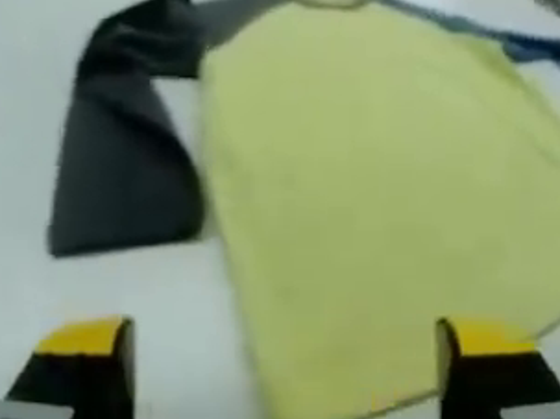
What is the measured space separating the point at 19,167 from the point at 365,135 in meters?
0.231

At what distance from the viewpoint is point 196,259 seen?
0.630 ft

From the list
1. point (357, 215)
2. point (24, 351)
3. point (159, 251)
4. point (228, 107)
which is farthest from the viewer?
point (228, 107)

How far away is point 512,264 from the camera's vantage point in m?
0.205

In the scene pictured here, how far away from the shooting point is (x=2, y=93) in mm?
251

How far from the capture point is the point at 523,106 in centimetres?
32.0

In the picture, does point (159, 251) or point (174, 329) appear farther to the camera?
point (159, 251)

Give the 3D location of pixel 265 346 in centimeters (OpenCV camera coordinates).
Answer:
(-0.7, 6.1, 16.7)

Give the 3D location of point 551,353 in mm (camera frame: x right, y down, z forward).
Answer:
(150, 87, 172)

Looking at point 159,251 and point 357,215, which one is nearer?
point 159,251

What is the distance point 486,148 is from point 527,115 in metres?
0.094

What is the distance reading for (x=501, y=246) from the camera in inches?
8.39

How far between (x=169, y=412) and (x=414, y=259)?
14.3cm

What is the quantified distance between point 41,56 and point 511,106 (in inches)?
17.26

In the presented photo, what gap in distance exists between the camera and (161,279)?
182mm

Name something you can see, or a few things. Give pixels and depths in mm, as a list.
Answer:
- yellow garment (398, 185): 234 mm

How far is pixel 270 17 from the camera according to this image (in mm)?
354

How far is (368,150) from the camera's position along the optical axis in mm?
250
